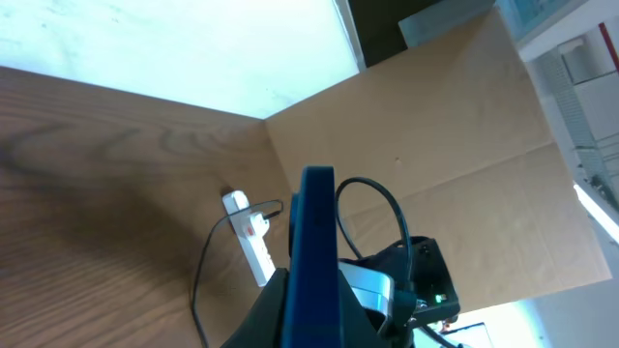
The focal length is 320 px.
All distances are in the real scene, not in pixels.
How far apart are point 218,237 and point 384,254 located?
1.298ft

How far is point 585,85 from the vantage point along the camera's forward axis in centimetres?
244.3

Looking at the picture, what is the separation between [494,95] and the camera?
85.5 cm

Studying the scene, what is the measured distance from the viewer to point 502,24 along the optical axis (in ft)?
2.756

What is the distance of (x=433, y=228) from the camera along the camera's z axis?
0.926 m

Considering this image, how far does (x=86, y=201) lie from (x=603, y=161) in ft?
10.924

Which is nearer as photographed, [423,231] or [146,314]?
[146,314]

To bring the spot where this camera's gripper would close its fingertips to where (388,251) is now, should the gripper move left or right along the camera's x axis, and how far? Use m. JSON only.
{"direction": "right", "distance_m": 0.070}

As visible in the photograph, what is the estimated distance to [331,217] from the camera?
0.282 feet

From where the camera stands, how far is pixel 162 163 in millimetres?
523

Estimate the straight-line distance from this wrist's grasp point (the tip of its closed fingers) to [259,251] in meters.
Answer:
0.591

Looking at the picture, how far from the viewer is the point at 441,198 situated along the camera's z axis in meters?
0.914

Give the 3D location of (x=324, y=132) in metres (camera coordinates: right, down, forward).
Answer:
(0.040, -0.133, 1.007)

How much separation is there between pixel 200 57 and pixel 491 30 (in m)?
0.784

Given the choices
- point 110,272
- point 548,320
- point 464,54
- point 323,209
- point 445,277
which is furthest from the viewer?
point 548,320

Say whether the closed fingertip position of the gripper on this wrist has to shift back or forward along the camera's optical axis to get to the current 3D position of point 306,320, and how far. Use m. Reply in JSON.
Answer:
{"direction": "back", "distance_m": 0.031}

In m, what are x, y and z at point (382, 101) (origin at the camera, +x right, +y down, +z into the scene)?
(0.211, -0.221, 0.943)

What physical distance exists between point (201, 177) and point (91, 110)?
0.227 m

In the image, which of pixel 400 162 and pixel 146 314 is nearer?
pixel 146 314

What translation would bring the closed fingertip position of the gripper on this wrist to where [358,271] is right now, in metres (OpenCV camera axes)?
(0.026, 0.019, 0.077)

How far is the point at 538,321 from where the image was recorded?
291.5 centimetres

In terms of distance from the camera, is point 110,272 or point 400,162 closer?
point 110,272

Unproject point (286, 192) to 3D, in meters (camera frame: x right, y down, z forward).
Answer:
(-0.082, 0.060, 1.029)

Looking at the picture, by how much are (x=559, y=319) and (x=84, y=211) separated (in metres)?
3.803

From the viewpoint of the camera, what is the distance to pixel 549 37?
2268 mm

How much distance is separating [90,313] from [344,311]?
1.233ft

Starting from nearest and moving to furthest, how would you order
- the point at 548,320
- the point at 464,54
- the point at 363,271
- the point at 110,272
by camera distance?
the point at 363,271 < the point at 110,272 < the point at 464,54 < the point at 548,320
